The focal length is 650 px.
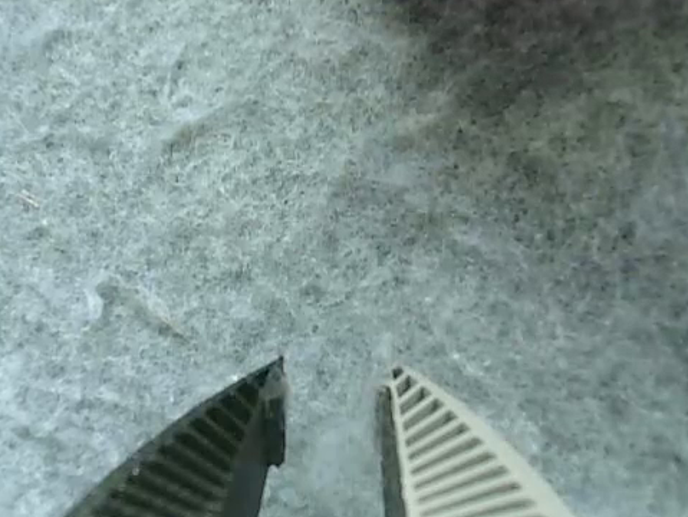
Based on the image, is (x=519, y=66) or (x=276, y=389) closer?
(x=276, y=389)

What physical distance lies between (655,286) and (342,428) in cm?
7.0

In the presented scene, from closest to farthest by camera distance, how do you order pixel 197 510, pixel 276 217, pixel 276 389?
pixel 197 510, pixel 276 389, pixel 276 217

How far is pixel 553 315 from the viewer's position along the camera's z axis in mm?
135

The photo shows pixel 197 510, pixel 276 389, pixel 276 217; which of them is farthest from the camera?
pixel 276 217

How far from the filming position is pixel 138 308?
142mm

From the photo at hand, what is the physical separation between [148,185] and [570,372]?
0.099 meters

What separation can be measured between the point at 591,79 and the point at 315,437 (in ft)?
0.311

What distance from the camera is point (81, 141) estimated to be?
0.485 feet

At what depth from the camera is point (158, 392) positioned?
13.9cm

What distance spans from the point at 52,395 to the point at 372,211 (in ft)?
0.268

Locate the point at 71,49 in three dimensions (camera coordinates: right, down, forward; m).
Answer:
(-0.064, -0.049, 0.151)

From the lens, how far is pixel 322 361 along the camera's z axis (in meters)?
0.137

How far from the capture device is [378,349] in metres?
0.136

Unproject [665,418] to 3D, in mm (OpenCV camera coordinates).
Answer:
(63, 32, 131)

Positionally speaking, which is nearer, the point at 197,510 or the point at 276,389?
the point at 197,510

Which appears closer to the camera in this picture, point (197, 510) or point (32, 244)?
point (197, 510)

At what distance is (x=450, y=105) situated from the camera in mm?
142

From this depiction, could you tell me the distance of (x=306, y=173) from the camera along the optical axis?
14.3 centimetres

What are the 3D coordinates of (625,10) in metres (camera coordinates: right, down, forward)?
(0.059, -0.052, 0.142)

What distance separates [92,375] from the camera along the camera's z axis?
5.54 inches

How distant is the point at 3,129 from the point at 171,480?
10.1cm

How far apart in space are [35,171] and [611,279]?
0.128 meters
